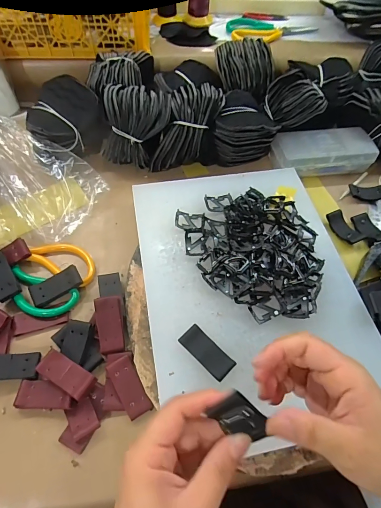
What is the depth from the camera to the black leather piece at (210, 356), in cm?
33.3
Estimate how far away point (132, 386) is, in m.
0.333
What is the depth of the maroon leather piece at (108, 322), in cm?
36.1
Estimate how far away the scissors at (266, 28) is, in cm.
62.7
